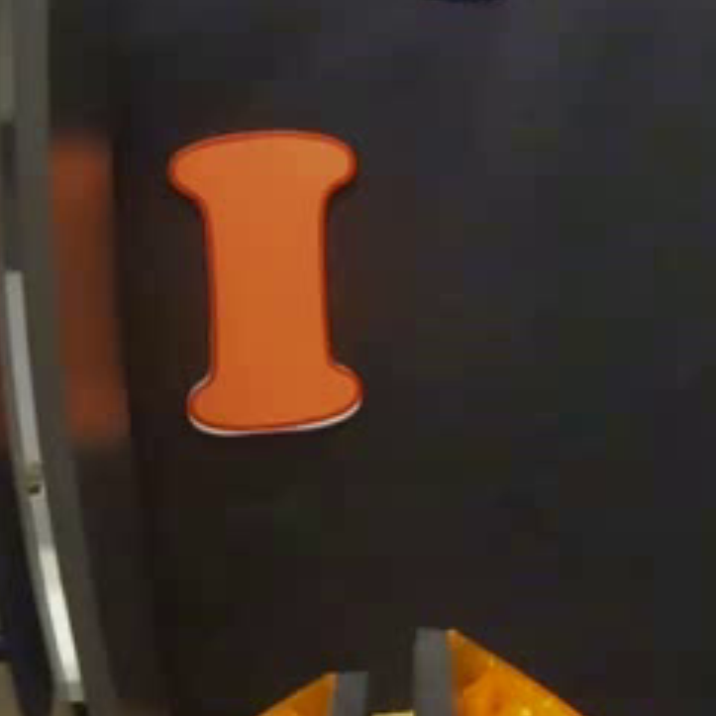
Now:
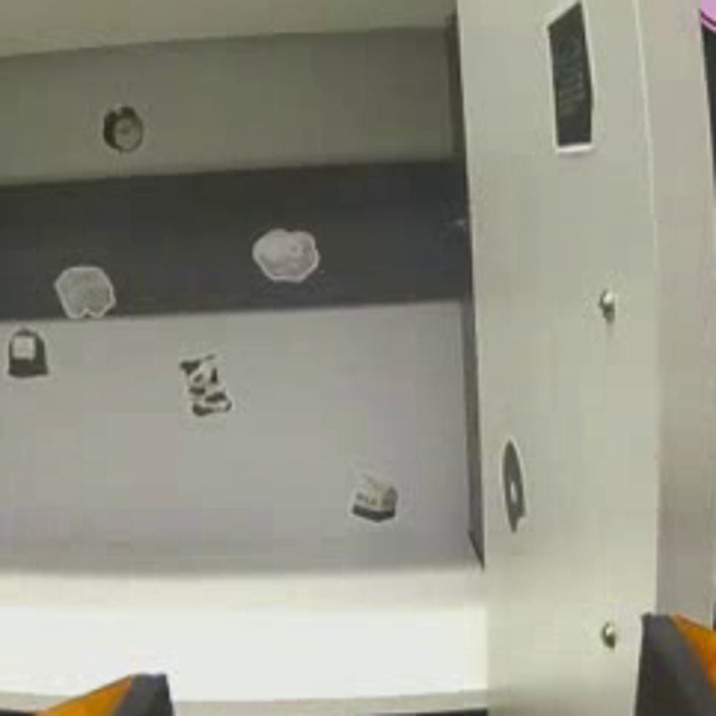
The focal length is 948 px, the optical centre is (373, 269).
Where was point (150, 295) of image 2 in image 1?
out of view
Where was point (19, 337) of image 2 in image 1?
out of view
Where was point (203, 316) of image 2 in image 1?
out of view
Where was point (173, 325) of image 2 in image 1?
out of view
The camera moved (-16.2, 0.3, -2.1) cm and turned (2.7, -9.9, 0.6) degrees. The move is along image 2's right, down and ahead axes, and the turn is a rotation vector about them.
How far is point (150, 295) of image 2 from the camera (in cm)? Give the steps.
In image 1: out of view, so can't triangulate
Estimated depth ≈ 72.7 cm
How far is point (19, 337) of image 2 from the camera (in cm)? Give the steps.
In image 1: out of view, so can't triangulate
Estimated depth ≈ 72.4 cm
